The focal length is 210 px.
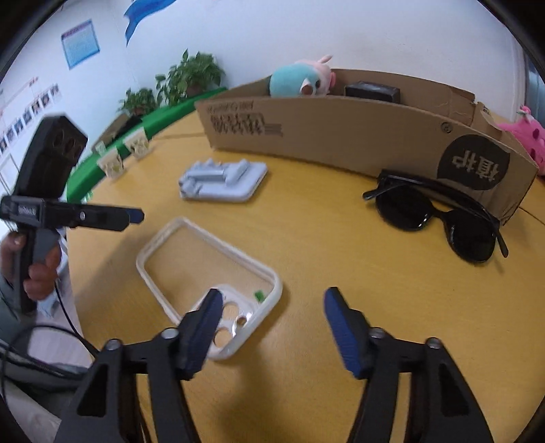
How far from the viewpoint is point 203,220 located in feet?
0.682

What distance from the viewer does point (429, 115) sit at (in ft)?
0.347

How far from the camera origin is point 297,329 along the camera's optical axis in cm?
12.1

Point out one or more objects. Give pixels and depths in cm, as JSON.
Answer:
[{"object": "cardboard box", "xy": [341, 136], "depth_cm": 17.8}, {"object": "teal plush toy", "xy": [300, 80], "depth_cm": 29.8}, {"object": "light blue phone stand", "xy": [225, 181], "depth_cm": 22.0}, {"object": "black box", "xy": [371, 91], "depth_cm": 28.5}]

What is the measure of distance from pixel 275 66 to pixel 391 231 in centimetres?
116.2

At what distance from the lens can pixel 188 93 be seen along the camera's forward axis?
1.045 meters

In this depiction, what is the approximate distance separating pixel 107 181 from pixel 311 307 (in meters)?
0.625

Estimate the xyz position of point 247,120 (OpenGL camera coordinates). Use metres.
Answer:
(-0.032, 0.146, -0.231)

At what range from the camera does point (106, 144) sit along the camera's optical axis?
100.3 cm

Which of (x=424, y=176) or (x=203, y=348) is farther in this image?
(x=424, y=176)

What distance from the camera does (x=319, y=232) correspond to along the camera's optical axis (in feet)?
0.545

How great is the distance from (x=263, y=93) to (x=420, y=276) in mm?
413

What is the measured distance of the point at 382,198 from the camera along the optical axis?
0.164 metres

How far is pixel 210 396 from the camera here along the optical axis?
3.91 inches

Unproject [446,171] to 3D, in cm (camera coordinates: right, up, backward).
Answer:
(15.0, 5.7, -12.8)

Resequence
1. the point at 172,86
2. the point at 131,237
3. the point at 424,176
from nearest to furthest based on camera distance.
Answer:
the point at 424,176
the point at 131,237
the point at 172,86

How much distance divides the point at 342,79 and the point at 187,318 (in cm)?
54.5

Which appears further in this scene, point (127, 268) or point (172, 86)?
point (172, 86)
